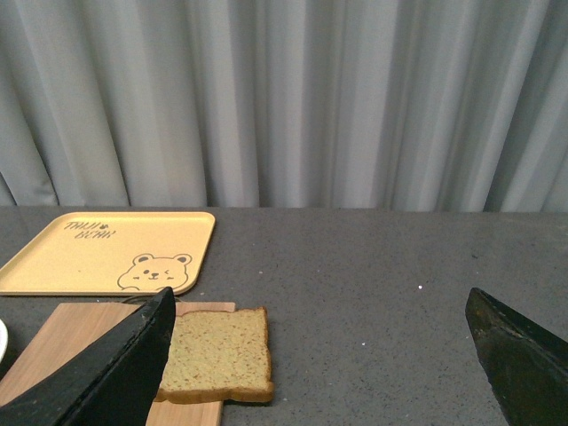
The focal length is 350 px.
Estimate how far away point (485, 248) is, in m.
0.612
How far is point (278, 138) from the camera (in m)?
0.698
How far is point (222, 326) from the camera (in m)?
0.424
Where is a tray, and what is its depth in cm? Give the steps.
Position in the image: (130, 253)
Opposite edges: (17, 253), (204, 253)
Apparent size = 204 - 17 = 187 px
True size: about 31.2 cm
Distance from the camera = focal length * true size / apparent size = 350 * 31.2 / 187 = 58.4 cm
